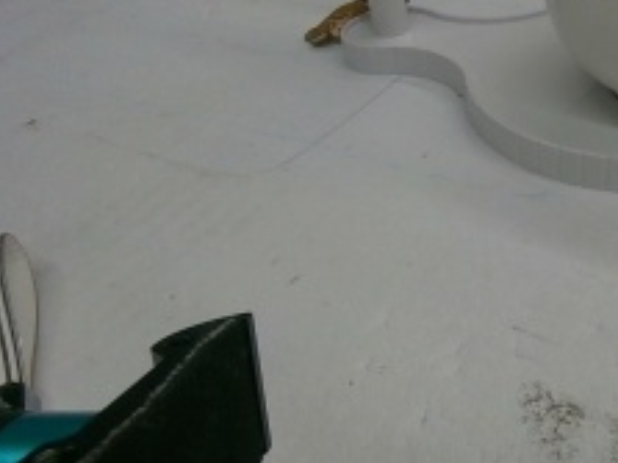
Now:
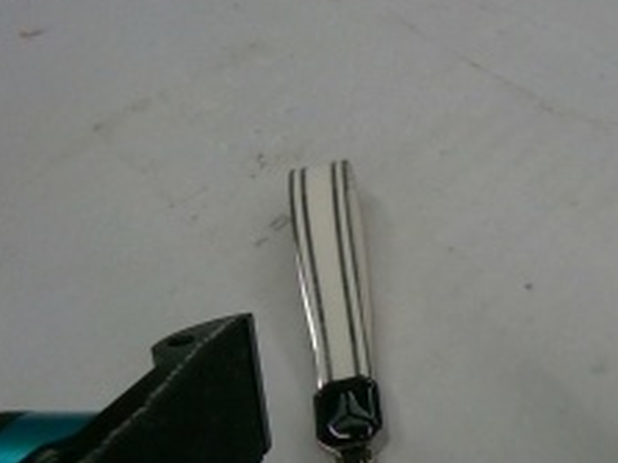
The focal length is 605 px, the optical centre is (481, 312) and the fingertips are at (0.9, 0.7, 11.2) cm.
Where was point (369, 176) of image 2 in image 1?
[49, 248]
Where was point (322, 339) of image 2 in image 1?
out of view
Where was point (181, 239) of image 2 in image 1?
out of view
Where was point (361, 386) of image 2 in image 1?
[8, 389]
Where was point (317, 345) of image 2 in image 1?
out of view
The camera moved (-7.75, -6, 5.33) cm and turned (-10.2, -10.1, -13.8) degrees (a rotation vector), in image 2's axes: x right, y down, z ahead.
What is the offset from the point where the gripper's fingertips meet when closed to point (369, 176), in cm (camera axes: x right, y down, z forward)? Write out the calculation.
Same point in image 1: (49, 248)
Lens distortion: small
Without the rotation = (49, 248) rotated by (10.2, 10.1, 13.8) degrees = (215, 63)
Disparity in x = 215 − 369 = -154 px
Pixels from centre = 215 − 481 = -266 px
Depth = (focal length × move right − pixels from centre × move ahead) / disparity = (605 × (-7.75) − (-266) × 5.33) / (-154) = (-4688.75 − (-1417.78)) / (-154) = -3270.97 / (-154) = 21.2 cm
Right of the camera = (x − centre x) × depth / focal length = (369 − 481) × 21.2 / 605 = -3.9 cm
Down from the camera = (y − centre y) × depth / focal length = (176 − 312) × 21.2 / 605 = -4.8 cm
From the fingertips = (right, down, depth) − fingertips = (-3.9, -4.8, 21.2) − (0.9, 0.7, 11.2) = (-4.8, -5.5, 10.0) cm
Would the fingertips close on that exact spot? no
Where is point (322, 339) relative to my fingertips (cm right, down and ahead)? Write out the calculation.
Same point in image 1: out of view, so can't triangulate
Depth by eye ≈ 15.6 cm
Right of the camera = (x − centre x) × depth / focal length = (322 − 481) × 15.6 / 605 = -4.1 cm
Down from the camera = (y − centre y) × depth / focal length = (339 − 312) × 15.6 / 605 = 0.7 cm
From the fingertips = (right, down, depth) − fingertips = (-4.1, 0.7, 15.6) − (0.9, 0.7, 11.2) = (-5.0, 0.0, 4.4) cm
Would the fingertips close on that exact spot? no
